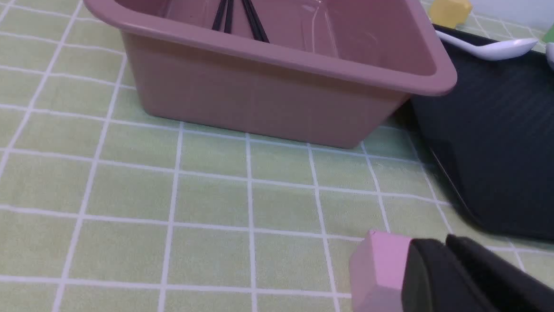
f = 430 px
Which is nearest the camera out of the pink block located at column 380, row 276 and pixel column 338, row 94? the pink block located at column 380, row 276
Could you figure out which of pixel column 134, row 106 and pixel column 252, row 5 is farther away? pixel column 252, row 5
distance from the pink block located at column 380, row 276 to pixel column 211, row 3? 322 mm
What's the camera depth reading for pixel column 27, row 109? 273 mm
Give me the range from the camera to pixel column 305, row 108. 282 mm
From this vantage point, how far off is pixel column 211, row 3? 428 mm
